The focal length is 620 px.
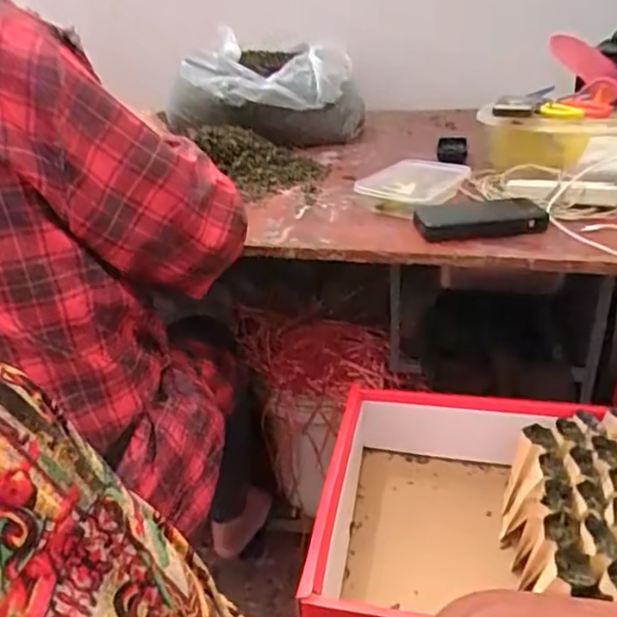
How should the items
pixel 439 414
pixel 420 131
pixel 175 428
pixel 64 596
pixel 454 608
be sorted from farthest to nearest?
pixel 420 131 > pixel 439 414 > pixel 175 428 > pixel 454 608 > pixel 64 596

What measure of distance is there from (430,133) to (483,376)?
49.6cm

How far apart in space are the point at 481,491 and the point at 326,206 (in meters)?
0.425

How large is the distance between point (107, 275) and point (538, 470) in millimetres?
490

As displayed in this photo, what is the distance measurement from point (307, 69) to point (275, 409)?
612 mm

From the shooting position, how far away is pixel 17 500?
206mm

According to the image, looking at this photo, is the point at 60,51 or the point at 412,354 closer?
the point at 60,51

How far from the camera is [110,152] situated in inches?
21.28

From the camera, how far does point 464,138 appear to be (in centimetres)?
104.3

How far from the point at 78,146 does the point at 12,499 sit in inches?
15.34

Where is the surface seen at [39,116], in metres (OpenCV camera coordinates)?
(-0.217, -0.155, 0.501)

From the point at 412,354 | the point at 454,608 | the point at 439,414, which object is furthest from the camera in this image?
the point at 412,354

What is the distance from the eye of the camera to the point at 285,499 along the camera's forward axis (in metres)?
1.232

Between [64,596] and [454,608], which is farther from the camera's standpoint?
[454,608]

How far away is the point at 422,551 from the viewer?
2.281 ft

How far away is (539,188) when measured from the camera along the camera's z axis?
823mm

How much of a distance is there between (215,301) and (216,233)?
1.698 feet

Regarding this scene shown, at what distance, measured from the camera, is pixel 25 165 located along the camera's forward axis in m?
0.498

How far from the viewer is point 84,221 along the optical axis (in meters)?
0.547

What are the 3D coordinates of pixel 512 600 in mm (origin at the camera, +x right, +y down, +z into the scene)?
(151, 216, 460)

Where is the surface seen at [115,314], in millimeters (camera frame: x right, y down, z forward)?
(-190, 6, 611)

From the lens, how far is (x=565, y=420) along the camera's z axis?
2.406ft

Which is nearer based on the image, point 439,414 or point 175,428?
point 175,428
